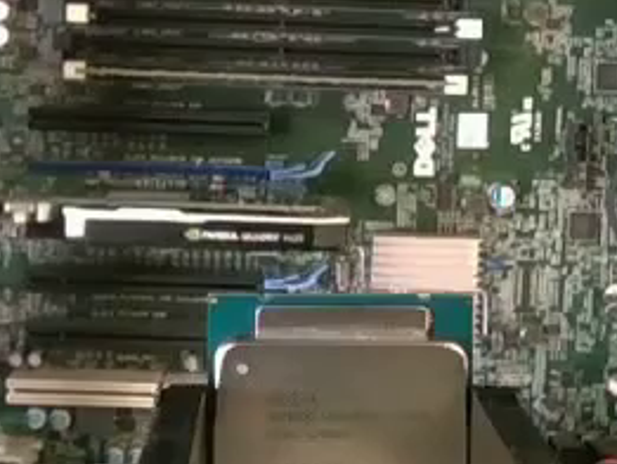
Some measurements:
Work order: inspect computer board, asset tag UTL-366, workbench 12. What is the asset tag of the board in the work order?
The asset tag is UTL-366.
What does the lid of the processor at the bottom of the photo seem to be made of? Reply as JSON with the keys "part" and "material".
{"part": "processor lid", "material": "metal"}
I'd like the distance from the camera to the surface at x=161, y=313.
36.3cm.
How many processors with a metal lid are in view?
There is one processor with a metal lid in view.
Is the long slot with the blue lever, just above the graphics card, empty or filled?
The slot with the blue lever just above the graphics card is empty.
